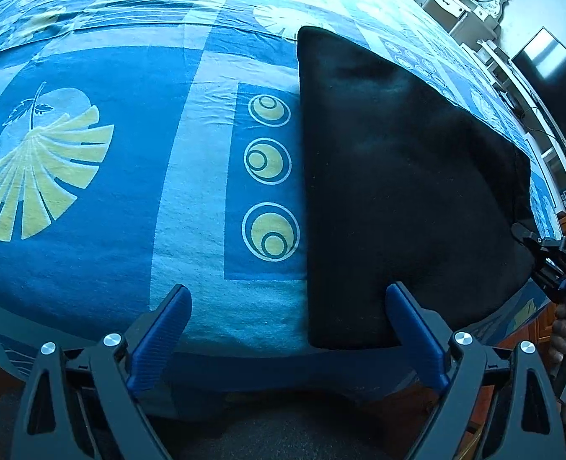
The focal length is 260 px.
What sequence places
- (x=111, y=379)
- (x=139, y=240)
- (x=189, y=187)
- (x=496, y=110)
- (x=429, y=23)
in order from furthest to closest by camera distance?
1. (x=429, y=23)
2. (x=496, y=110)
3. (x=189, y=187)
4. (x=139, y=240)
5. (x=111, y=379)

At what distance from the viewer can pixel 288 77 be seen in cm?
20.5

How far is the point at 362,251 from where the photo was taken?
0.398 feet

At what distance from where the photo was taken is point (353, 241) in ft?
0.408

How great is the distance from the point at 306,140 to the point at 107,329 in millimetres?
162

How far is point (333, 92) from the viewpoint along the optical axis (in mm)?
165

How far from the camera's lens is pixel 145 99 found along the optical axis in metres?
0.152

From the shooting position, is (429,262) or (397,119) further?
(397,119)

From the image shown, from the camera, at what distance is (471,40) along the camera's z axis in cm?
127.9

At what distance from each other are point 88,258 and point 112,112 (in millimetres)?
105

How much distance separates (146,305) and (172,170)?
0.079m

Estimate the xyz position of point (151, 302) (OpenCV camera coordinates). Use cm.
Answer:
(-6.5, 3.6, 11.3)

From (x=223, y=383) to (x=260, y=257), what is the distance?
0.080m

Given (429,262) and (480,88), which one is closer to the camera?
(429,262)

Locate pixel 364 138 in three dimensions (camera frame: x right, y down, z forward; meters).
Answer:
(0.051, -0.057, 0.148)

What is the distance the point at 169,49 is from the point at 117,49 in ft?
0.182

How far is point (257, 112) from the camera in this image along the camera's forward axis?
0.178 metres

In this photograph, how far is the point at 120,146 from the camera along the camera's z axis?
134mm

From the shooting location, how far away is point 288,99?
19.4 cm

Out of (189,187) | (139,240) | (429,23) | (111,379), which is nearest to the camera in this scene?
(111,379)

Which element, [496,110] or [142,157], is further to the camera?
[496,110]

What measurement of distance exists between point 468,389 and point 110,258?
0.156 m

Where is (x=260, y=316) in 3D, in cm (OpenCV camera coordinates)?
(-1.2, 4.5, 13.0)
